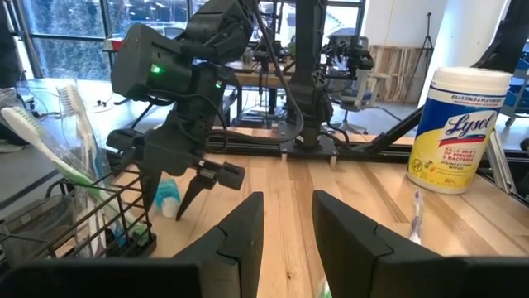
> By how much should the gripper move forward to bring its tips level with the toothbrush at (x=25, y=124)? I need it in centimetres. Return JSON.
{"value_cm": 11.5}
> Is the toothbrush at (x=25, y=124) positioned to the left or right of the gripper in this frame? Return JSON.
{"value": "left"}
